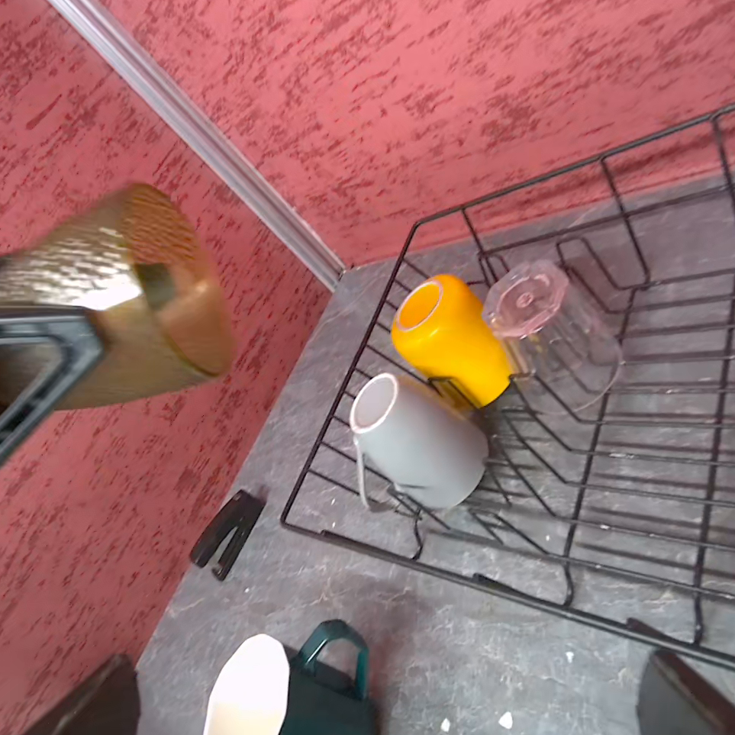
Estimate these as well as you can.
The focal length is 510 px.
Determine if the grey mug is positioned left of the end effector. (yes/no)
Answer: no
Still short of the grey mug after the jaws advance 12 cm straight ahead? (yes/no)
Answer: yes
